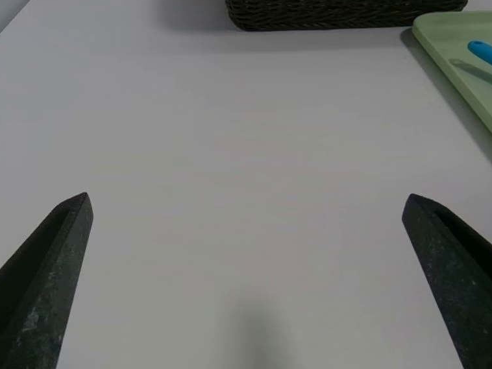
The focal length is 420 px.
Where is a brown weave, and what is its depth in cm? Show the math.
Position in the image: (267, 6)
Opposite edges: (227, 7), (463, 7)
Span in pixels = 463 - 227 = 236 px
Actual span ≈ 23.6 cm
Depth = focal length × actual span / span in pixels = 420 × 23.6 / 236 = 42.0 cm
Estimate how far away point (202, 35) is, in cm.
43.2
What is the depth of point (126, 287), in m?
0.221
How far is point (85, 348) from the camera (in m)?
0.198
